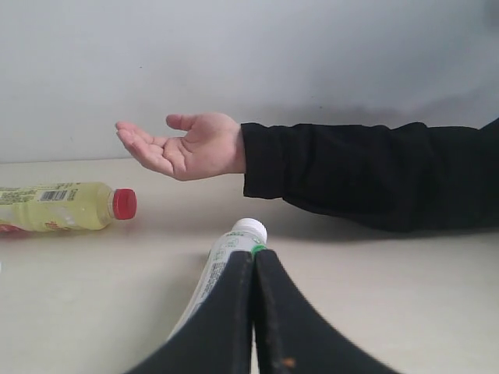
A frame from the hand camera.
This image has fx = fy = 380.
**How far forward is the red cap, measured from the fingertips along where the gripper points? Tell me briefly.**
0.354 meters forward.

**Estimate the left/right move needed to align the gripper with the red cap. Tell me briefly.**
Close to 0.156 meters to the left.

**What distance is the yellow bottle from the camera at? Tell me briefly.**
Looks like 0.479 meters.

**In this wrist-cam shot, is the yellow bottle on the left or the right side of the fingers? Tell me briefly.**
Left, judging by the image.

